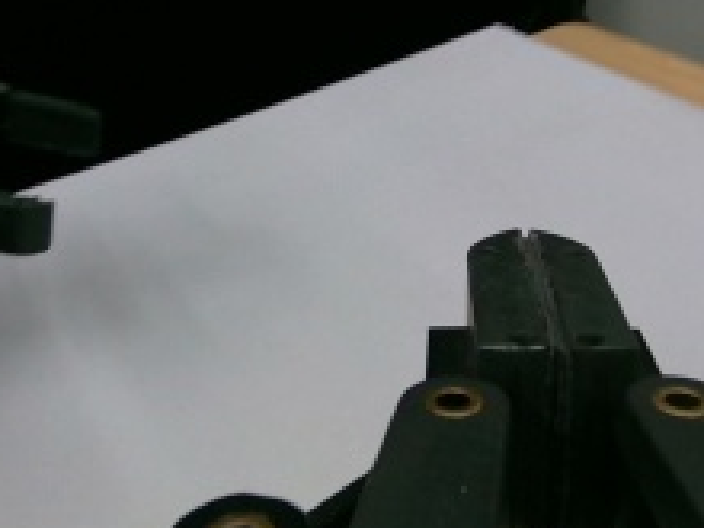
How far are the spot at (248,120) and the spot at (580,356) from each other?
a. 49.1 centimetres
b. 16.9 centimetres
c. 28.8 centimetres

a

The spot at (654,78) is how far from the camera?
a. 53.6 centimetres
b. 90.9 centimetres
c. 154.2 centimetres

a

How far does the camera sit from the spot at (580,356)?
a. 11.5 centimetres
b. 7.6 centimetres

b

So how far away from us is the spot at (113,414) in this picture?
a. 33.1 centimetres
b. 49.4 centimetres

a

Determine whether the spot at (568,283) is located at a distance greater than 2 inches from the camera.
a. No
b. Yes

b

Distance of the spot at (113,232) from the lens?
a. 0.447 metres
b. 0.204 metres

a

